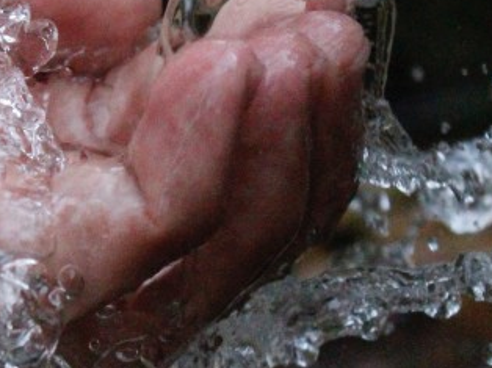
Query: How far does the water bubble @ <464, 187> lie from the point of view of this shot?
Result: 36.7 centimeters
